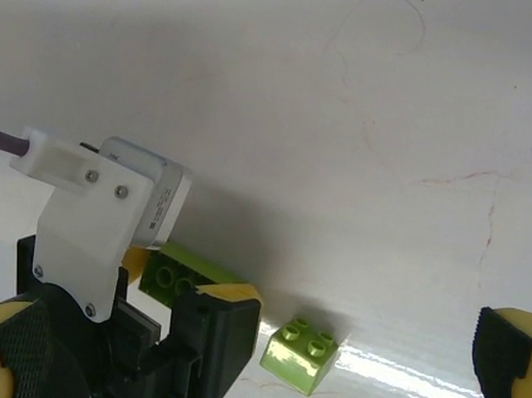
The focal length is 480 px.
To guard the small green brick at <300, 352> against a sideways collision with the narrow green brick at <175, 272>, on which side of the small green brick at <300, 352> should a bumper go, left or right?

left

Would light from a torch held at the narrow green brick at <175, 272> have to travel left or right across the picture to reach the small green brick at <300, 352>?

right

